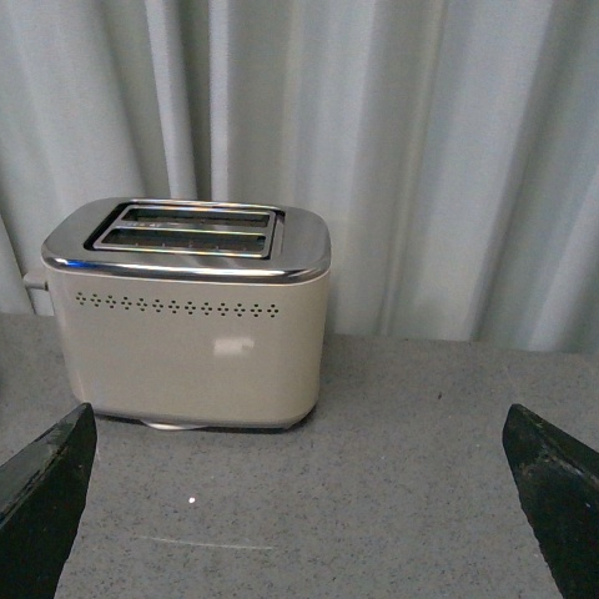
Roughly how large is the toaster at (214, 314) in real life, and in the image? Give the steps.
Actual span ~ 23.1 cm
Opposite edges: (55, 309), (325, 319)
Span in the image = sqrt((325 - 55)**2 + (319 - 309)**2) = 270 px
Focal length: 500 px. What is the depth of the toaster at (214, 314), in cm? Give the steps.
Distance = focal length * actual span / span in the image = 500 * 23.1 / 270 = 42.8 cm
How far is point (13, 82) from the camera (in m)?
0.543
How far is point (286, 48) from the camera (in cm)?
51.4
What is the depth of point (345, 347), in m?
0.609
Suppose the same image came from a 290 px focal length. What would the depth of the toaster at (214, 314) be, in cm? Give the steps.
Distance = focal length * actual span / span in the image = 290 * 23.1 / 270 = 24.8 cm
